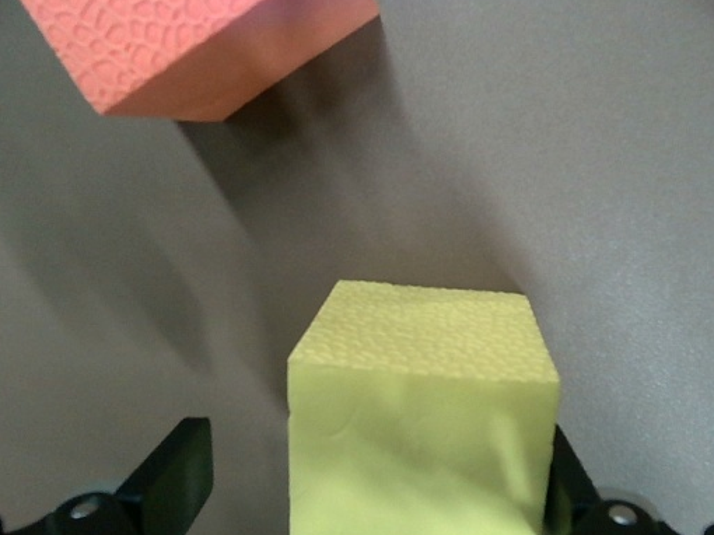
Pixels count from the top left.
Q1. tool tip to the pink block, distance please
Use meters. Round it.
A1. 0.13m

